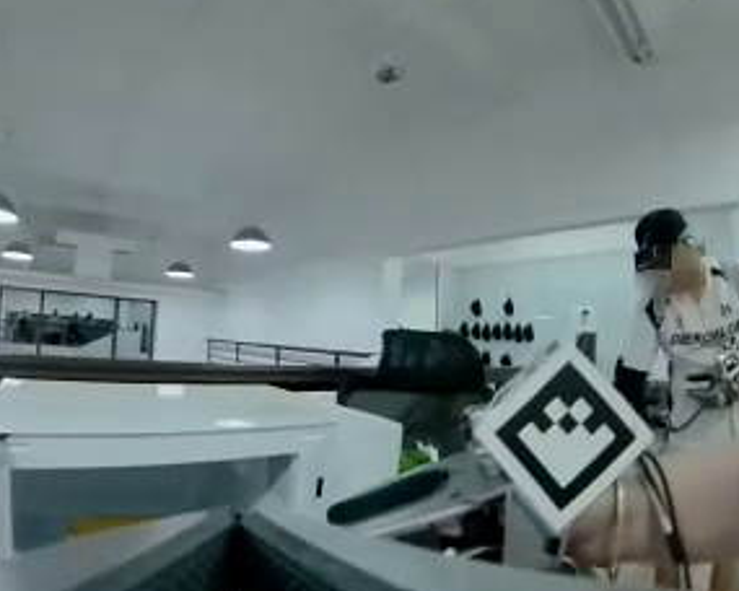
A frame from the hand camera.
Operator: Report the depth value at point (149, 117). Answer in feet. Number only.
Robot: 11.1
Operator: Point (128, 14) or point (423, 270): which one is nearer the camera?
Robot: point (128, 14)
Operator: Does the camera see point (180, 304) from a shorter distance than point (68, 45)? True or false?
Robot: false
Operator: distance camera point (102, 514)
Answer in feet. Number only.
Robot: 1.1
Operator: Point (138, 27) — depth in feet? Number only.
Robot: 7.6
